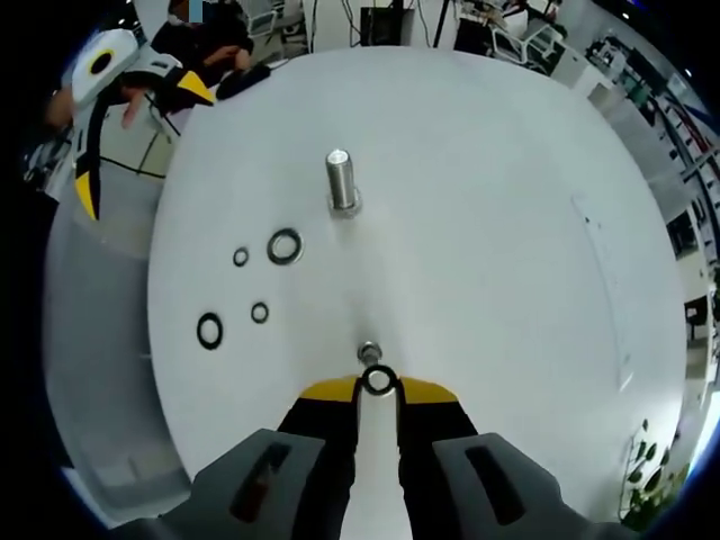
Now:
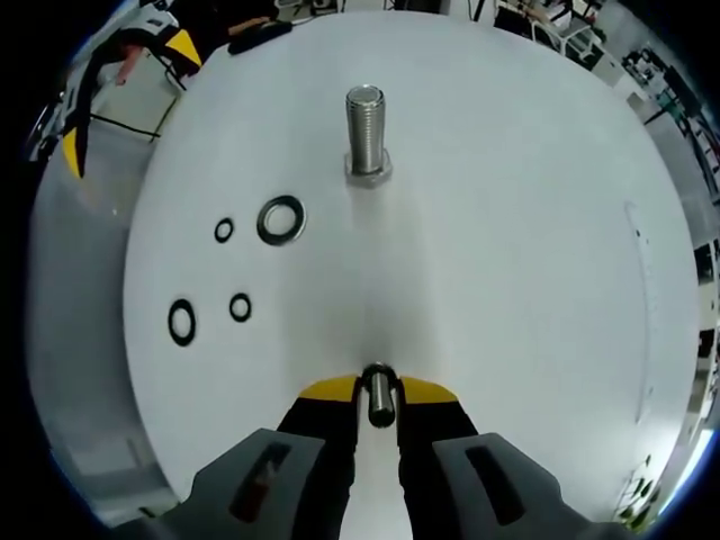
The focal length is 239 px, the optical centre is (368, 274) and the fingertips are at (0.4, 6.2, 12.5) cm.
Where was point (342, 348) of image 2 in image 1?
[342, 351]
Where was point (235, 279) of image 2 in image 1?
[253, 293]
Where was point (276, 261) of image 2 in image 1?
[284, 277]
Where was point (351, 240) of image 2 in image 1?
[338, 257]
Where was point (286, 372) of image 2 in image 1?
[295, 370]
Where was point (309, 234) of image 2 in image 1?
[307, 255]
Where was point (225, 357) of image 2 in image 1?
[248, 353]
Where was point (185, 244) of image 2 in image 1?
[207, 269]
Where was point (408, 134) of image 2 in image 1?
[379, 162]
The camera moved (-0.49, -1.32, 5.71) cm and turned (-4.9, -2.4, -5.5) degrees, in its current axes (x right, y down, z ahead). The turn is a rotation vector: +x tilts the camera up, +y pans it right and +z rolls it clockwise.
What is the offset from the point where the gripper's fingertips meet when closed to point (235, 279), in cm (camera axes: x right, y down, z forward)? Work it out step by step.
In image 1: (253, 293)
Lens distortion: too large to triangulate
Depth ≈ 14.4 cm
Right of the camera ≈ -9.0 cm
Down from the camera ≈ 0.3 cm
Offset = (right, down, depth) − fingertips = (-9.0, 0.3, 14.4) − (0.4, 6.2, 12.5) = (-9.4, -5.9, 1.9) cm
Would closing now pinch that exact spot? no
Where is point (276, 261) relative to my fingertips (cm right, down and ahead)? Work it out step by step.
In image 1: (284, 277)
Lens distortion: small
With the camera's turn undone = (284, 277) rotated by (4.9, 2.4, 5.5) degrees = (296, 249)
Parallax in x = 296 − 276 = 20 px
Pixels from centre = 296 − 368 = -72 px
Depth = (focal length × move right − pixels from centre × move ahead) / parallax = (239 × (-0.49) − (-72) × 5.71) / 20 = (-117.11 − (-411.12)) / 20 = 294.01 / 20 = 14.7 cm
Right of the camera ≈ -6.0 cm
Down from the camera ≈ -0.9 cm
Offset = (right, down, depth) − fingertips = (-6.0, -0.9, 14.7) − (0.4, 6.2, 12.5) = (-6.4, -7.1, 2.2) cm
Would closing now pinch that exact spot? no
